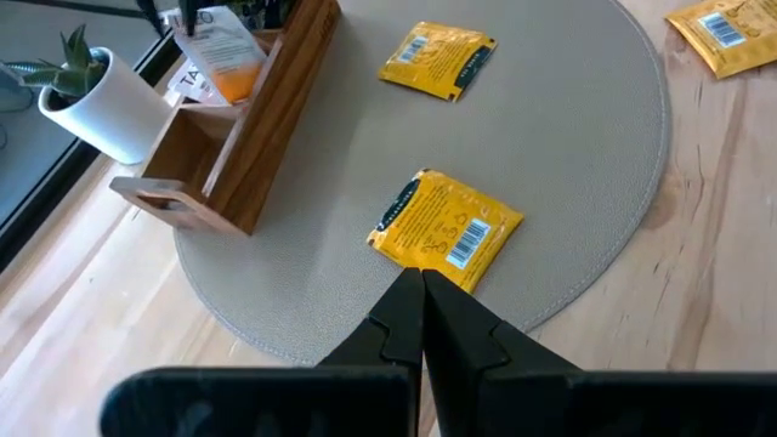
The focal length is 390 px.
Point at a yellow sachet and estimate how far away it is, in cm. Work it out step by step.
Location: (443, 230)
Endpoints: (394, 201), (493, 258)
Apparent span = sqrt((493 - 394)^2 + (258 - 201)^2) = 114 px
True span: about 7.6 cm
Distance = focal length * true span / apparent span = 390 * 7.6 / 114 = 26.0 cm
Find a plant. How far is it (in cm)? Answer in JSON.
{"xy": [74, 78], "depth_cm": 32.1}
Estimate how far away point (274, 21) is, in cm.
32.1
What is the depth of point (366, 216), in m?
0.274
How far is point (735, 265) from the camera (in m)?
0.197
